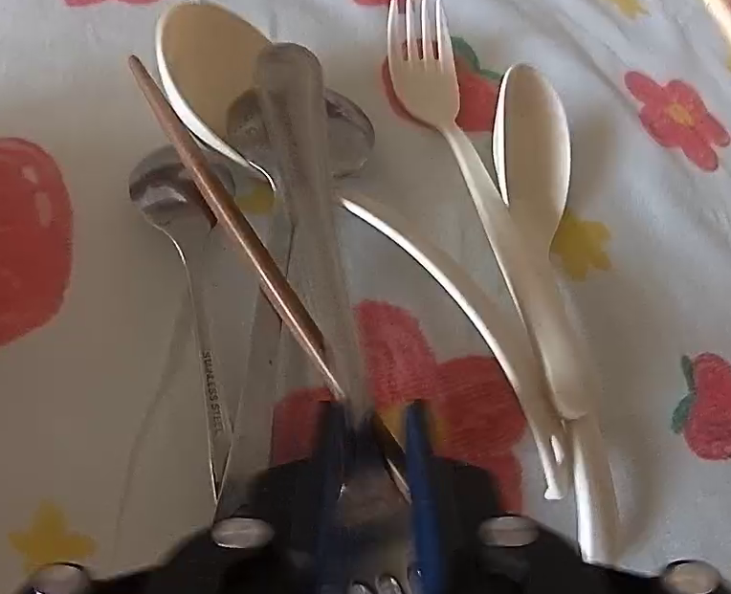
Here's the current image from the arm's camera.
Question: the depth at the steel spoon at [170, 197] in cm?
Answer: Maybe 15.9 cm.

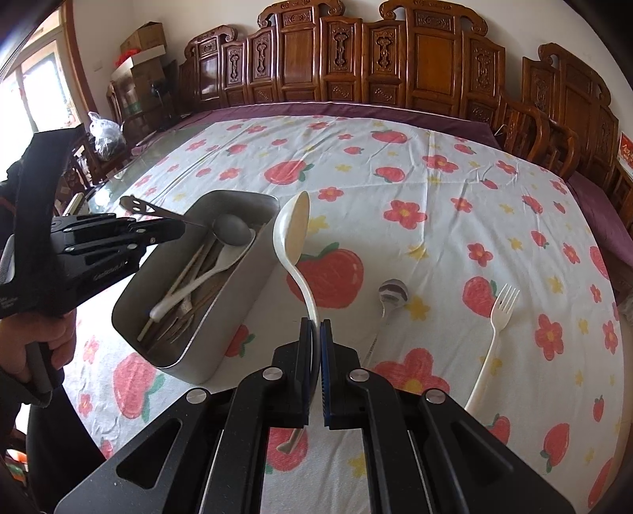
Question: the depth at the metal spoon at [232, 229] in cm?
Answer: Maybe 29.1 cm.

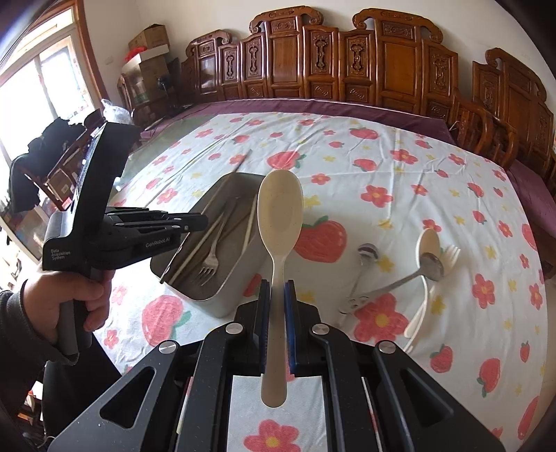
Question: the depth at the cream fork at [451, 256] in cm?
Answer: Maybe 23.8 cm.

